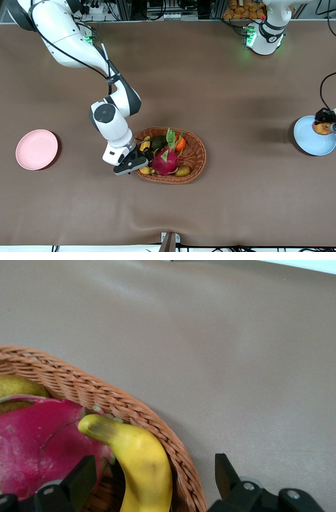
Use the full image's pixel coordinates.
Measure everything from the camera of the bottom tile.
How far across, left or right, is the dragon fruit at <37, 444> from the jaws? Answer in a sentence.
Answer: I need to move sideways to line up with the dragon fruit at <37, 444>, and the move is 8.7 cm left.
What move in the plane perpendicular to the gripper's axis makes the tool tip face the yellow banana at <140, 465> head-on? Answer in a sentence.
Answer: Before approaching the yellow banana at <140, 465>, the arm must first move 1.2 cm left and 0.2 cm down.
